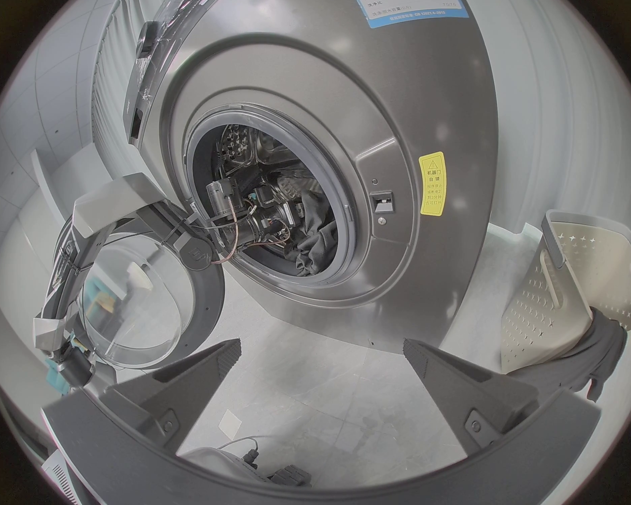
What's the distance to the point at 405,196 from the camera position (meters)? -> Roughly 0.140 meters.
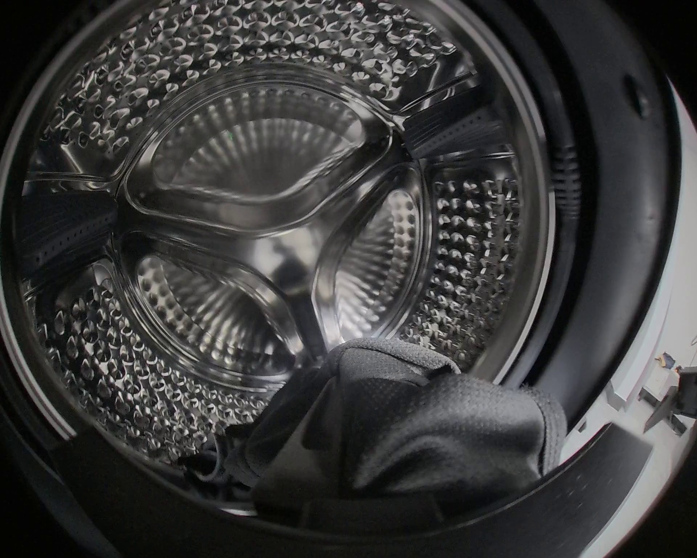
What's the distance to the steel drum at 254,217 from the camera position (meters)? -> Roughly 0.207 meters.
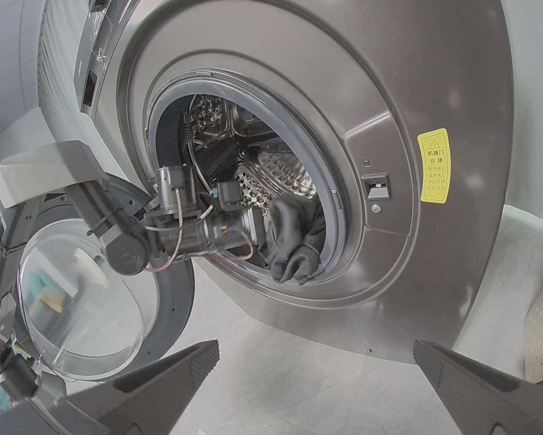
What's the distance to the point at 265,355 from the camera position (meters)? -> Roughly 0.559 meters.
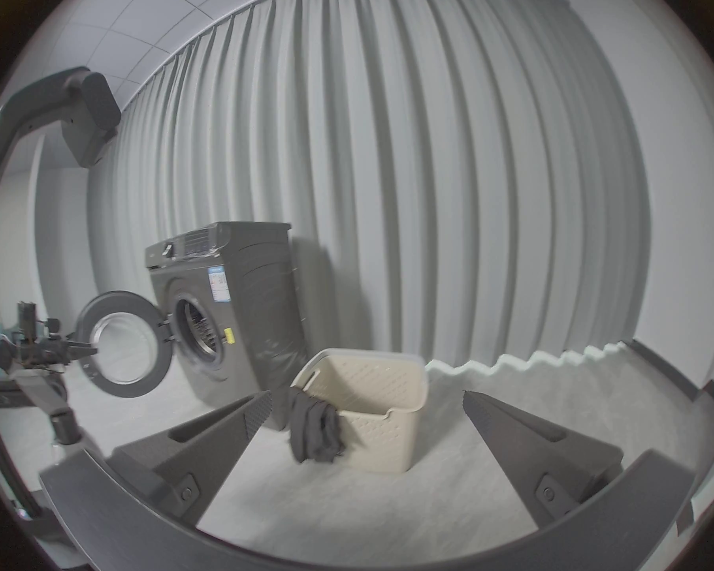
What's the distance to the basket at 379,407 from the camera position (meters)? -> Roughly 0.734 meters.
